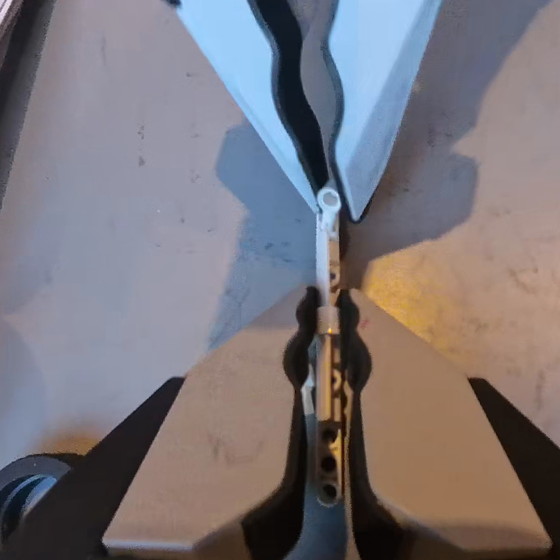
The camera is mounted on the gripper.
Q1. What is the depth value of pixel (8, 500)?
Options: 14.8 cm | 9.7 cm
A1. 14.8 cm

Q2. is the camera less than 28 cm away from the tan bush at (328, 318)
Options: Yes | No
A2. Yes

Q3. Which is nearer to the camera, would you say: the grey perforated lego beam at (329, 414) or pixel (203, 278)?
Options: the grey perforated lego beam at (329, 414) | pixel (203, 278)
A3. the grey perforated lego beam at (329, 414)

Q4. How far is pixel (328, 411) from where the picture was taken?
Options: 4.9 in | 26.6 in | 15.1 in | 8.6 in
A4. 4.9 in

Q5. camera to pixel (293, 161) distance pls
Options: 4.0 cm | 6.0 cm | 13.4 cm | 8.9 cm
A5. 13.4 cm

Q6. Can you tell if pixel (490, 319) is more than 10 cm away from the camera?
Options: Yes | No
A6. Yes

